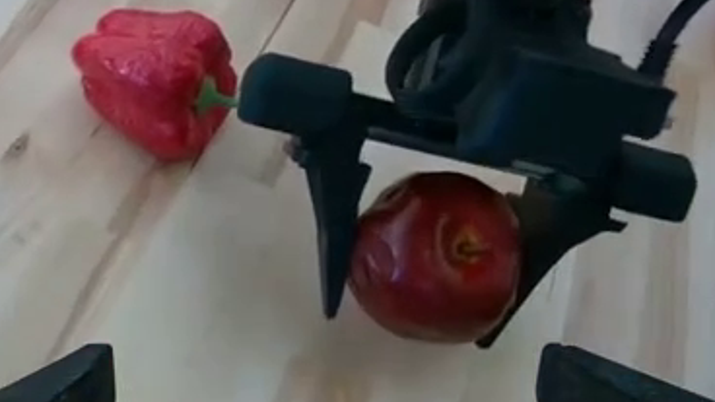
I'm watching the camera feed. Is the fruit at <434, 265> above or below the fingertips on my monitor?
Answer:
Above.
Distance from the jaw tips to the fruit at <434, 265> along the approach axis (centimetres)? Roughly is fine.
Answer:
13
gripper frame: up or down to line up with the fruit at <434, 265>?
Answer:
down
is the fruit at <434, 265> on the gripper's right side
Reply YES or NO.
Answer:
YES.
